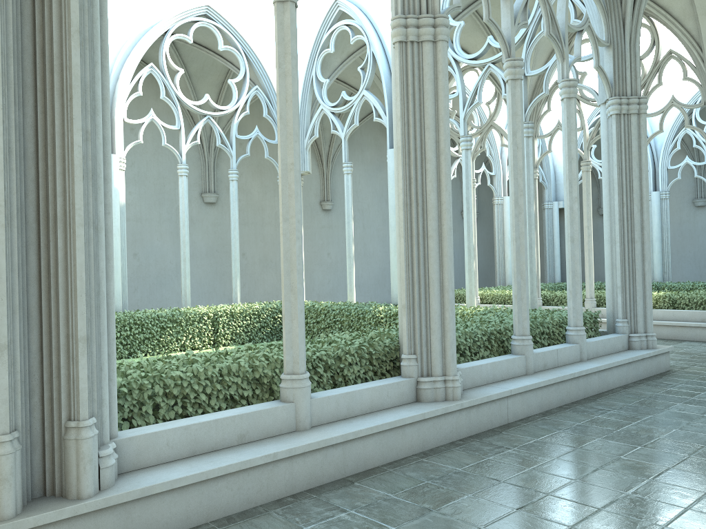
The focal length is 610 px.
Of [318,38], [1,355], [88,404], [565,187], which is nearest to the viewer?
[1,355]

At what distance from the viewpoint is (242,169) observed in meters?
19.4

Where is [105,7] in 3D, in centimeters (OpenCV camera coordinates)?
(-161, -168, 398)

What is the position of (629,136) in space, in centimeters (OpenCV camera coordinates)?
(408, -189, 900)

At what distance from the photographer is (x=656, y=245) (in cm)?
2117

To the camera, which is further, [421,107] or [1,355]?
[421,107]

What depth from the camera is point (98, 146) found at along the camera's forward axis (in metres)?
3.83

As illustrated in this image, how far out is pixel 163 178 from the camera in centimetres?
1760

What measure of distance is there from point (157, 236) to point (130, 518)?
47.9ft

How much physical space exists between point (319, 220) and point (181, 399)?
16798 millimetres

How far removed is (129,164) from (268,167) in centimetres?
463

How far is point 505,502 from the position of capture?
421 centimetres

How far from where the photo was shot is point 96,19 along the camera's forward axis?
3.84m

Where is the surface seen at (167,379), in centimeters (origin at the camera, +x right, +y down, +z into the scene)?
(-138, 86, 457)

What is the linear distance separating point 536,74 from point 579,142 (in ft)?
47.5

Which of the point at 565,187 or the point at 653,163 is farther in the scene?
the point at 653,163

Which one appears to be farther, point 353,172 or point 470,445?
point 353,172

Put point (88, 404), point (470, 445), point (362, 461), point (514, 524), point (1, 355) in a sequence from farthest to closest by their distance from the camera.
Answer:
point (470, 445)
point (362, 461)
point (514, 524)
point (88, 404)
point (1, 355)

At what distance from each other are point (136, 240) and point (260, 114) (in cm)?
590

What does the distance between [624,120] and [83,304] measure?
8.14 metres

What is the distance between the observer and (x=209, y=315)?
1266 centimetres

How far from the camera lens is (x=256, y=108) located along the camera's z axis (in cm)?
1980

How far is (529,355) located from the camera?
280 inches
